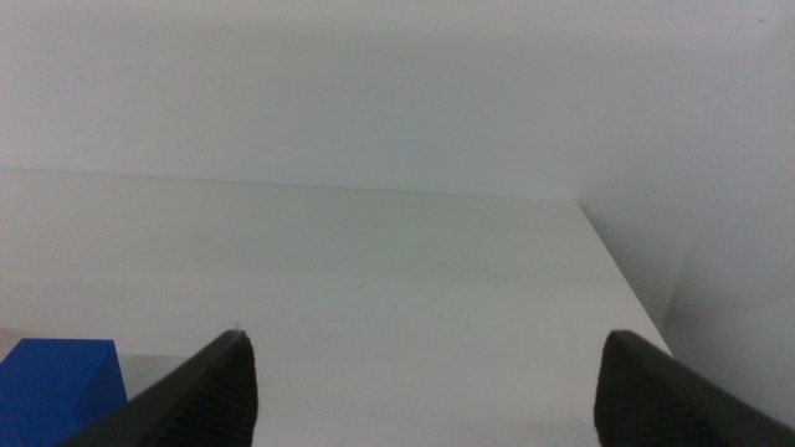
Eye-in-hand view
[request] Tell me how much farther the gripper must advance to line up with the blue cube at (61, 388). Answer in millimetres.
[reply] The blue cube at (61, 388) is 130 millimetres ahead.
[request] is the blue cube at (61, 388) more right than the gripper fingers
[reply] Nope.
